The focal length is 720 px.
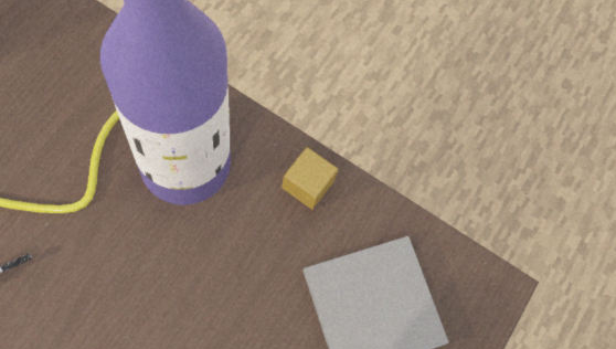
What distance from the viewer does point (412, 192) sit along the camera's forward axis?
1513mm

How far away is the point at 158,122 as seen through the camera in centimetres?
44.6

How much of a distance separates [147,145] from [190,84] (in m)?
0.083

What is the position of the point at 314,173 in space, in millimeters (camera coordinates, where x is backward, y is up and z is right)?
(-589, 0, 5)

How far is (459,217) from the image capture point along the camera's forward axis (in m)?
1.504

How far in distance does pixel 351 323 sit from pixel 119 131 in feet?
0.834

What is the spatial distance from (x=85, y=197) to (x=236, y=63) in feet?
3.348

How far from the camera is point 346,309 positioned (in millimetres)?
576

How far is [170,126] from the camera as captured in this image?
0.453m

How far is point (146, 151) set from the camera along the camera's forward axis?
0.504 metres

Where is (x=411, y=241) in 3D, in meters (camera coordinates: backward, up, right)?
(-0.611, -0.057, 0.088)

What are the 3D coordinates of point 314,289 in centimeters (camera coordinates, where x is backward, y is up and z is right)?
(-58.0, -9.3, 0.5)

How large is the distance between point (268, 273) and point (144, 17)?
27.5 centimetres

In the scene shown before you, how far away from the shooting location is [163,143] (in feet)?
1.567

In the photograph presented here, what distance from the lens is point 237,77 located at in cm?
156.7

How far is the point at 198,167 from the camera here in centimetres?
53.1
